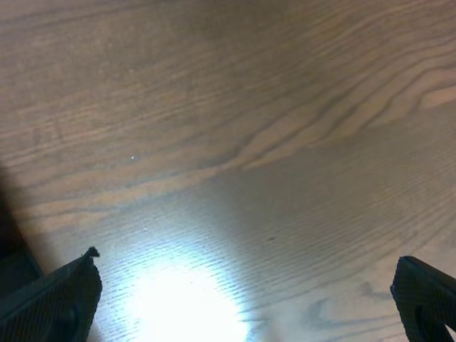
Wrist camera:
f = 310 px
right of the claw: the bright glare? no
Tell me how much farther the gripper must advance to line up with the bright glare. 17.9 cm
